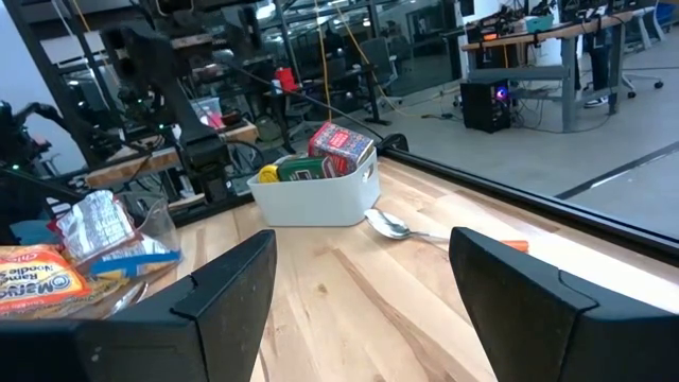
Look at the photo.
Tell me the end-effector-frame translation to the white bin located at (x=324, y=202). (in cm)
left 3.2 cm, down 14.2 cm, forward 38.2 cm
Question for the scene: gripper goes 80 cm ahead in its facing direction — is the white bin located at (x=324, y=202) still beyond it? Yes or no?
no
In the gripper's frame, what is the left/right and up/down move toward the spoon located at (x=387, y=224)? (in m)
right 0.057 m, down 0.154 m
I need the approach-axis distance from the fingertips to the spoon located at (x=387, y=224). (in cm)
around 33.0 cm
